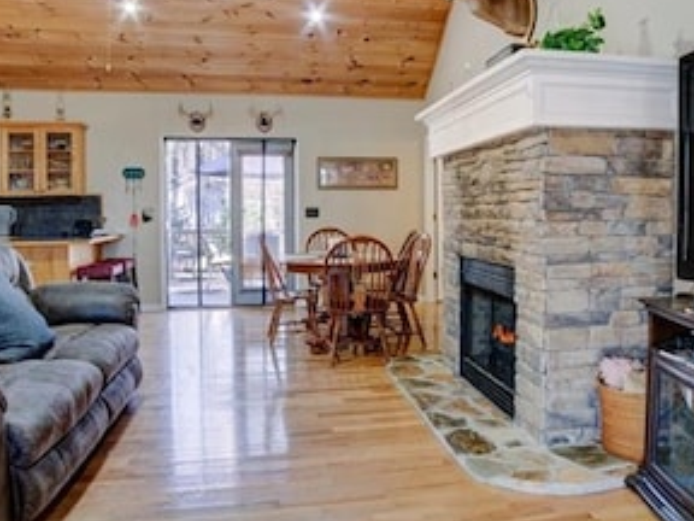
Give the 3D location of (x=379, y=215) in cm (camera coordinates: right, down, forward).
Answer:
(45, -59, 775)

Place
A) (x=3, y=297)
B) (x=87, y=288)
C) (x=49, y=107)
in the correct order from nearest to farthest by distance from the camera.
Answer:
1. (x=3, y=297)
2. (x=87, y=288)
3. (x=49, y=107)

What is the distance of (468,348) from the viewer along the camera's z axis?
13.7 ft

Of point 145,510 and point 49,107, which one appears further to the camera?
point 49,107

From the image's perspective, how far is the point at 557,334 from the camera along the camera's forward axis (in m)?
2.88

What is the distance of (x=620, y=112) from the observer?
8.95 ft

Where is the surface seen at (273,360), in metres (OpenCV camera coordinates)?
(-0.52, 0.73, 4.88)

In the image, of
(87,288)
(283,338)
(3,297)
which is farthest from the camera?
(283,338)

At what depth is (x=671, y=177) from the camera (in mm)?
2865

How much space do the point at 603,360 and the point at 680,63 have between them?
4.60 ft

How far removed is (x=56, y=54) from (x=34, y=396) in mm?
5341

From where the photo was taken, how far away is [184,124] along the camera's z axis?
7.47 metres

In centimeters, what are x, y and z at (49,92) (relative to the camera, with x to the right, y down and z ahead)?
(-335, -196, 738)

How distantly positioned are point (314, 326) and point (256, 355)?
54 cm

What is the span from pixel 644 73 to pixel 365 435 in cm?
226

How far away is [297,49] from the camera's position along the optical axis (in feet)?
22.1

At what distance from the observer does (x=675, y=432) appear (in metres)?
2.37

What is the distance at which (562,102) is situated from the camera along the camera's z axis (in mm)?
2684

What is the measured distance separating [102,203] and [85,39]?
1869 millimetres

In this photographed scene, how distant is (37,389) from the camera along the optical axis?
270 cm

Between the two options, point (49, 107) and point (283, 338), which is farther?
point (49, 107)

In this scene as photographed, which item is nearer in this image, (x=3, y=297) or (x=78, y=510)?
(x=78, y=510)

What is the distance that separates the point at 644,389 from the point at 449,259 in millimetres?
1902
